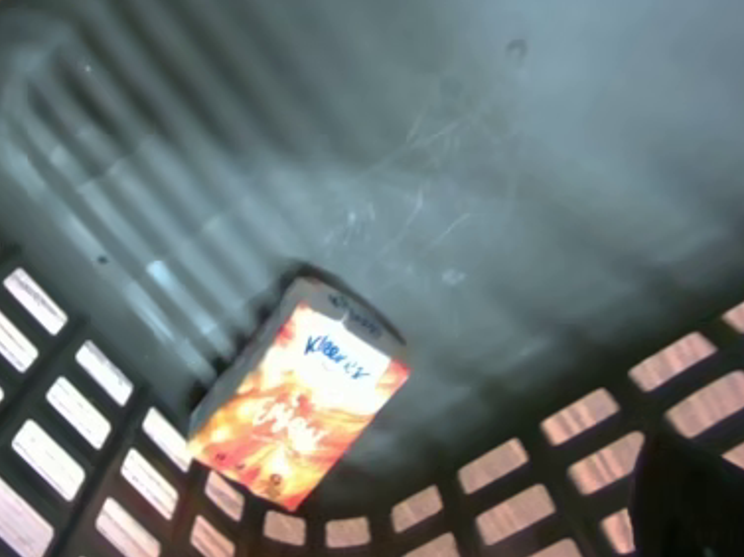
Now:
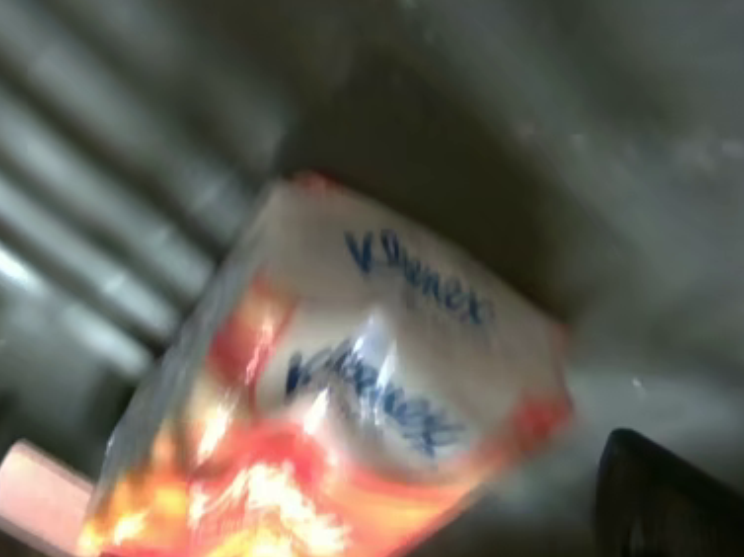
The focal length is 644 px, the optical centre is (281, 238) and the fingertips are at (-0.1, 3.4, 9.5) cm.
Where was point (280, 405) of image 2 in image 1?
[302, 361]
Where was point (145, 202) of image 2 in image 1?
[235, 287]
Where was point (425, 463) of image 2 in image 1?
[358, 393]
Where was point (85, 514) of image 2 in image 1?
[187, 441]
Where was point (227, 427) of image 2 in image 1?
[278, 373]
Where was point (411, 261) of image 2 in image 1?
[351, 307]
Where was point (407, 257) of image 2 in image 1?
[349, 306]
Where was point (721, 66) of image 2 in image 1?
[452, 247]
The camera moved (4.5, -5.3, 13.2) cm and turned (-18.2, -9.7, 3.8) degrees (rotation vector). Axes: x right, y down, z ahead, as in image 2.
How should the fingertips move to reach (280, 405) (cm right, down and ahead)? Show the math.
Same point in image 1: (302, 361)
Lens distortion: small
Corrected for the turn = (302, 361) rotated by (18.2, 9.7, -3.8) degrees = (414, 149)
Disparity in y = 149 - 405 = -256 px
Pixels from centre = 149 - 238 = -89 px
Depth = (focal length * move down - pixels from centre * move ahead) / disparity = (644 * (-5.3) - (-89) * 13.2) / (-256) = (-3413.2 - (-1174.8)) / (-256) = -2238.4 / (-256) = 8.7 cm
Right of the camera = (x - centre x) * depth / focal length = (280 - 281) * 8.7 / 644 = 0.0 cm
Down from the camera = (y - centre y) * depth / focal length = (405 - 238) * 8.7 / 644 = 2.3 cm
Offset = (right, down, depth) - fingertips = (0.0, 2.3, 8.7) - (-0.1, 3.4, 9.5) = (0.1, -1.1, -0.8) cm
Between the fingers? maybe
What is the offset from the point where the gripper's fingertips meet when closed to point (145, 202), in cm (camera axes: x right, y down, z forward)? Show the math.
Same point in image 1: (235, 287)
Lens distortion: small
Corrected for the turn = (235, 287) rotated by (18.2, 9.7, -3.8) degrees = (342, 78)
Disparity in x = 342 - 145 = 197 px
Pixels from centre = 342 - 281 = 61 px
Depth = (focal length * move right - pixels from centre * move ahead) / disparity = (644 * 4.5 - 61 * 13.2) / 197 = (2898 - 805.2) / 197 = 2092.8 / 197 = 10.6 cm
Right of the camera = (x - centre x) * depth / focal length = (145 - 281) * 10.6 / 644 = -2.2 cm
Down from the camera = (y - centre y) * depth / focal length = (202 - 238) * 10.6 / 644 = -0.6 cm
Offset = (right, down, depth) - fingertips = (-2.2, -0.6, 10.6) - (-0.1, 3.4, 9.5) = (-2.1, -4.0, 1.1) cm
Between the fingers? no
